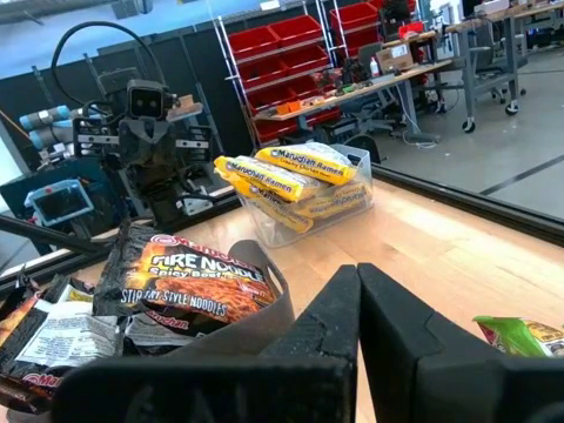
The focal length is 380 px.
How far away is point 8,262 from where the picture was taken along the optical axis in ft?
11.973

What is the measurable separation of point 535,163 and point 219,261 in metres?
2.819

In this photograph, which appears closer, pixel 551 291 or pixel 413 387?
pixel 413 387

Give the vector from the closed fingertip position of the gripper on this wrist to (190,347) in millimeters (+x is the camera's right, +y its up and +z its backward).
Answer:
(-76, -64, -131)

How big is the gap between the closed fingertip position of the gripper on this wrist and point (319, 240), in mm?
420

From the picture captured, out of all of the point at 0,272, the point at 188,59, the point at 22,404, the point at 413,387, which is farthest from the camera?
the point at 188,59

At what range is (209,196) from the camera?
79.4 centimetres

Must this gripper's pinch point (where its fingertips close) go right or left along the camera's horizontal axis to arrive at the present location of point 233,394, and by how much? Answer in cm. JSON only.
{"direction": "left", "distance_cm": 2.5}

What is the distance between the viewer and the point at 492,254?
368 mm

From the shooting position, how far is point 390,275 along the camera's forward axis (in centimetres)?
39.5

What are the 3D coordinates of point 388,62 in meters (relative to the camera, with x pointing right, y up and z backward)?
(1.030, 1.435, -3.586)

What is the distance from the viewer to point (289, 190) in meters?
0.482

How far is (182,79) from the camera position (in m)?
4.439

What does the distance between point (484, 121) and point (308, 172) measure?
3841 mm

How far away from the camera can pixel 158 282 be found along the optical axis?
0.262 meters

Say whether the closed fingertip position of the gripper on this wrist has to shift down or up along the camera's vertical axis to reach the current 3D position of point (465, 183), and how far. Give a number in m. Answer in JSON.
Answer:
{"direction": "up", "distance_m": 0.211}

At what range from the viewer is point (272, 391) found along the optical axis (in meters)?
0.035

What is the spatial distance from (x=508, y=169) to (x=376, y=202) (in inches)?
95.67

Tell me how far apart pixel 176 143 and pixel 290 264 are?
257 millimetres

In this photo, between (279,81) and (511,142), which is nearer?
(511,142)

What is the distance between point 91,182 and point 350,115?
6.906ft

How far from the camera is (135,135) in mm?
525

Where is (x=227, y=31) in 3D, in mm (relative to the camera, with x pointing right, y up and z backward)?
(-633, 2127, -4548)

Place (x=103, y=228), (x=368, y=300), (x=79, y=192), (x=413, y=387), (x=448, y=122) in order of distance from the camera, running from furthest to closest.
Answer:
1. (x=448, y=122)
2. (x=103, y=228)
3. (x=79, y=192)
4. (x=368, y=300)
5. (x=413, y=387)

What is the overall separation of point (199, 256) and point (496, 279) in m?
0.267

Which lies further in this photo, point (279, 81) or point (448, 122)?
point (279, 81)

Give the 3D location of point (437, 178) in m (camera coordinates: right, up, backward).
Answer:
(1.182, 0.254, -2.782)
